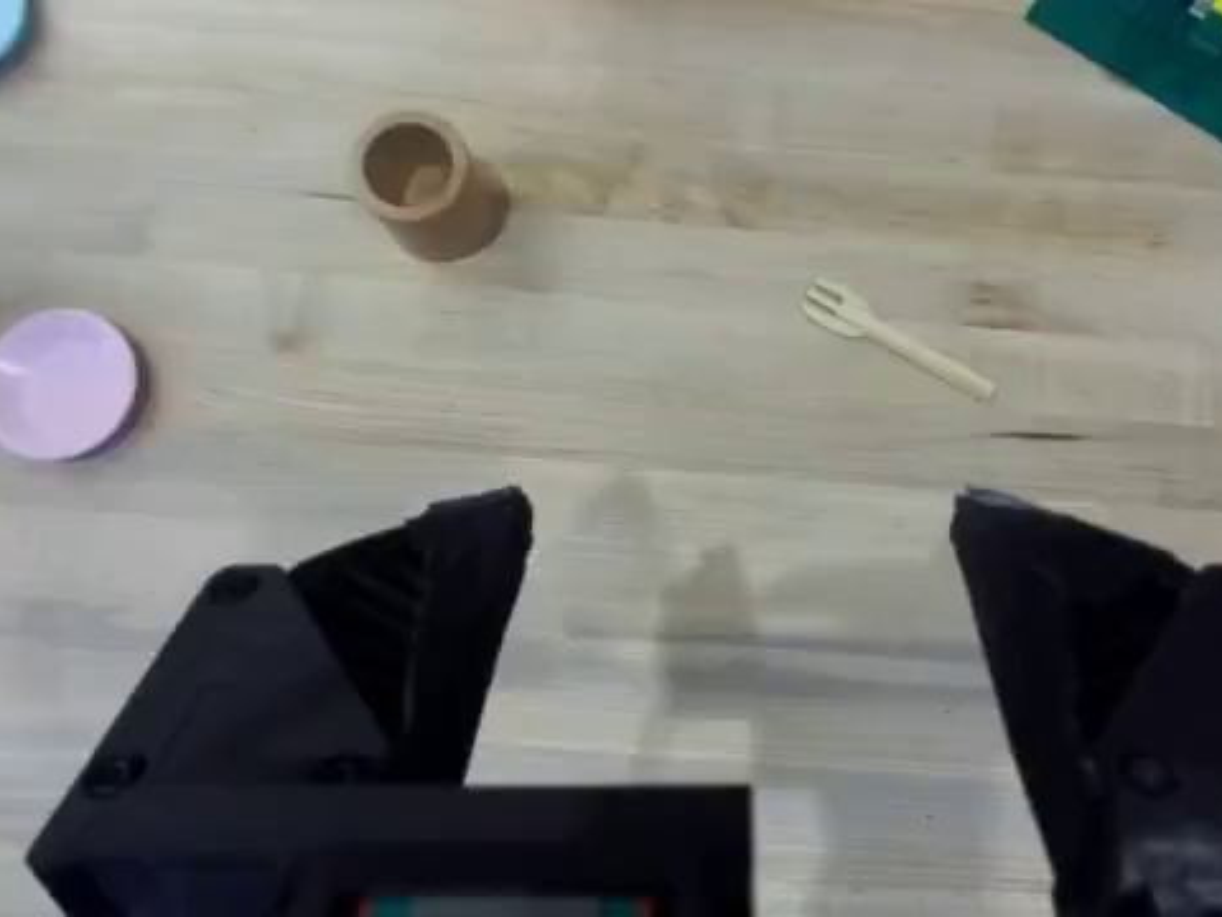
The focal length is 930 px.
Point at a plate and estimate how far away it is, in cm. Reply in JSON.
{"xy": [59, 385], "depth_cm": 48.2}
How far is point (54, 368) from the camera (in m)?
0.48
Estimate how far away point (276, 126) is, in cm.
51.4
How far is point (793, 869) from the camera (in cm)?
45.9
